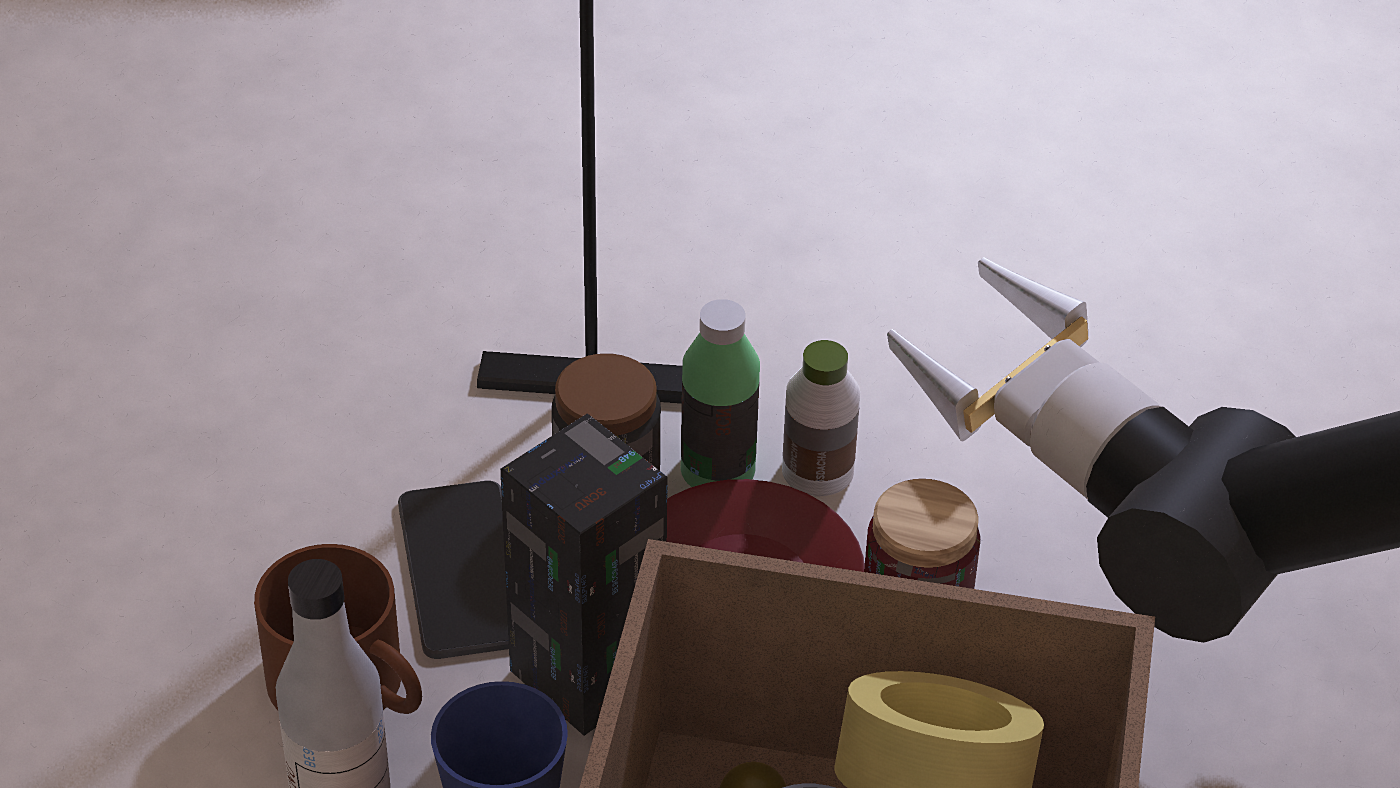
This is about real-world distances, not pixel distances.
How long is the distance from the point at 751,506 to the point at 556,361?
0.195 meters

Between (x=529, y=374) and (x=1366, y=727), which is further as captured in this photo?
(x=529, y=374)

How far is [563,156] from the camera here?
217.5 cm

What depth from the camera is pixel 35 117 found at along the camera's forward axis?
219.8cm

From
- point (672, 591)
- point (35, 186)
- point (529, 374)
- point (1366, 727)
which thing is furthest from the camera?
point (35, 186)

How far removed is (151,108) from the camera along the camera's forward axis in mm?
2208

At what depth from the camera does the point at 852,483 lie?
1933 millimetres

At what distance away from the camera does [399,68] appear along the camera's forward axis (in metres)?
2.249

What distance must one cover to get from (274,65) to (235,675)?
630 mm

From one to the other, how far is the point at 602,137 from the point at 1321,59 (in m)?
0.590

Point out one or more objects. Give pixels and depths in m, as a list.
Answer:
- bottle [719,398]: 1.857 m
- box [575,559]: 1.660 m

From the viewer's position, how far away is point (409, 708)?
1.745 m

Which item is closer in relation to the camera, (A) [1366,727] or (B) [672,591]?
(B) [672,591]

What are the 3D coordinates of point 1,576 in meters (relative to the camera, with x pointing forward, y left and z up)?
(1.860, 0.463, -0.121)

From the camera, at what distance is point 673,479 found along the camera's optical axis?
1933 millimetres

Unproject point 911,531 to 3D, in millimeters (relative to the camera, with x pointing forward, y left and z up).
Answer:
(1741, -131, -85)

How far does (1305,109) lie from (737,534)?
65.2cm

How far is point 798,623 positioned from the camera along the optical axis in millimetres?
1676
